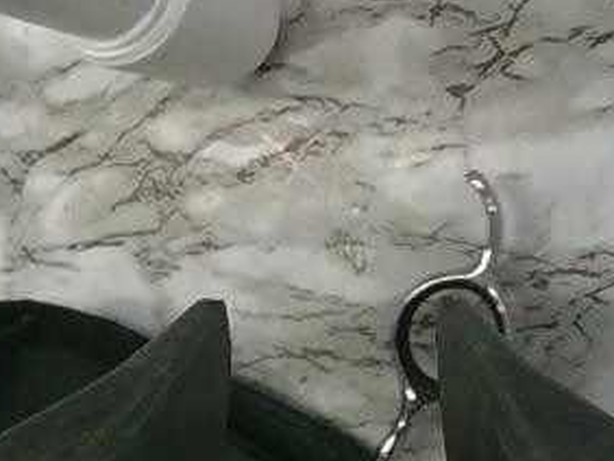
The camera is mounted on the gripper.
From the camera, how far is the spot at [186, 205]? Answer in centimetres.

21.1 centimetres

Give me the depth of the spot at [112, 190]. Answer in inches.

8.7 inches

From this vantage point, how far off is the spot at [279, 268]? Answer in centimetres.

20.1 centimetres

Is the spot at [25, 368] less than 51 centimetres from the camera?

yes

